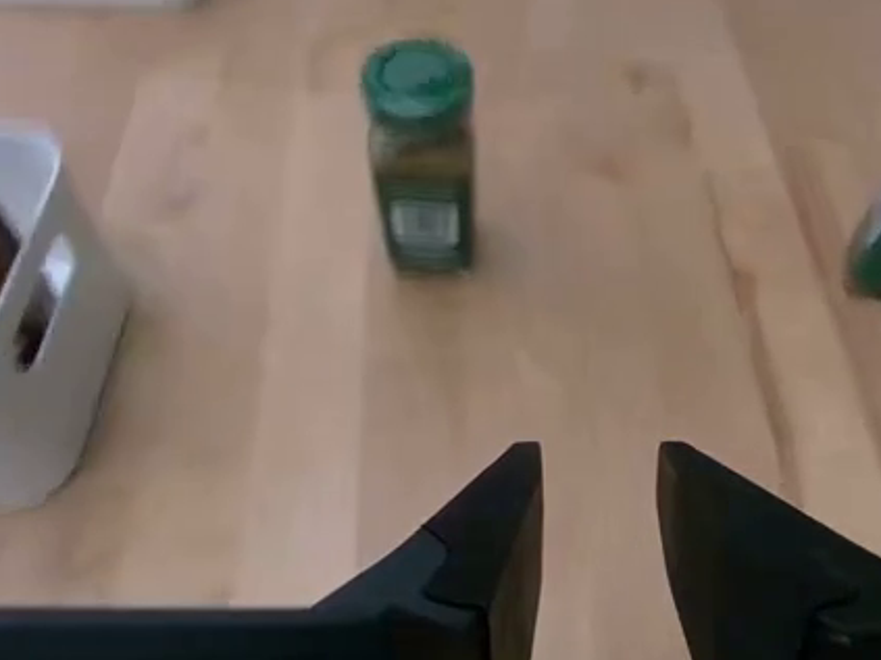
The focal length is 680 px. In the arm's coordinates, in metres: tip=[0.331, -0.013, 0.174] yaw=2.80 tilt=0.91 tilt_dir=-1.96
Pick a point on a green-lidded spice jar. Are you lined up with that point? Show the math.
Green-lidded spice jar: pixel (419, 69)
Going straight down, the gripper lands at: (535, 658)
Offset right in the picture ≈ -0.052 m
Offset up in the picture ≈ 0.194 m
Picture right, in the arm's axes = (cos(yaw), sin(yaw)) = (cos(2.80), sin(2.80)) = (-0.942, 0.335)
Picture up, in the arm's axes = (-sin(yaw), cos(yaw)) = (-0.335, -0.942)
Move = offset right × picture right + offset up × picture up = -0.052 × (-0.942, 0.335) + 0.194 × (-0.335, -0.942) = (-0.016, -0.200) m
New position = tip + move = (0.331, -0.013) + (-0.016, -0.200) = (0.315, -0.213) m
Length of the move = √((-0.016)² + (-0.200)²) = 0.201 m
Lined up (within 0.02 m)? 0.201 ≥ 0.02, so no
